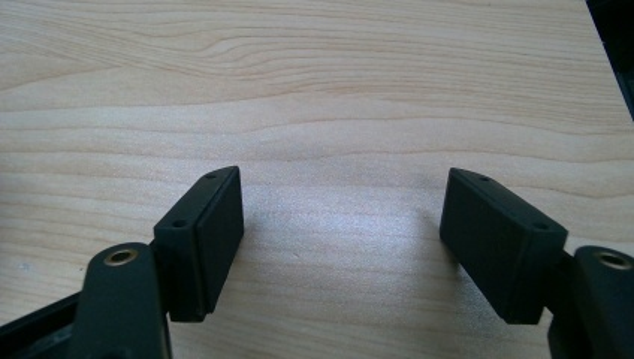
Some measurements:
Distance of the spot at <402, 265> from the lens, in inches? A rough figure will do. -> I'd estimate 4 in.
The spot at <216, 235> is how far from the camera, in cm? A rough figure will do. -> 7 cm, roughly.
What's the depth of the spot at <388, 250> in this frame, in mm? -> Estimated at 103 mm.
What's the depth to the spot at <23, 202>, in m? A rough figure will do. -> Estimated at 0.11 m.
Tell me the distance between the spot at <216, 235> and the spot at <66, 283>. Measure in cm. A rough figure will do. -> Somewhere around 6 cm.
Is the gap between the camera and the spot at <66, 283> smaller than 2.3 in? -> nope
